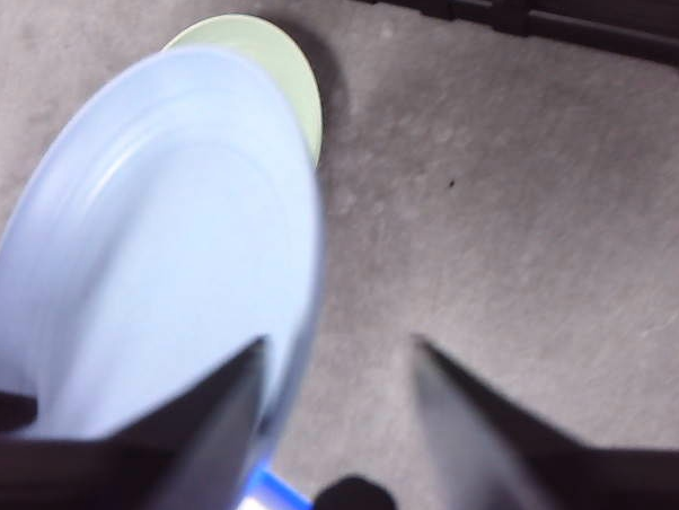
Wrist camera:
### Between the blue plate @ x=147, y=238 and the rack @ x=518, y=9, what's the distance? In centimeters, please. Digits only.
25.7

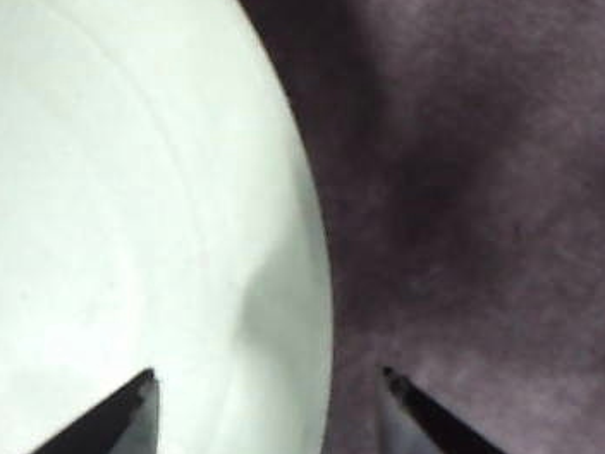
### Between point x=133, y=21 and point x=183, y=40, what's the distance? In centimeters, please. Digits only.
1.3

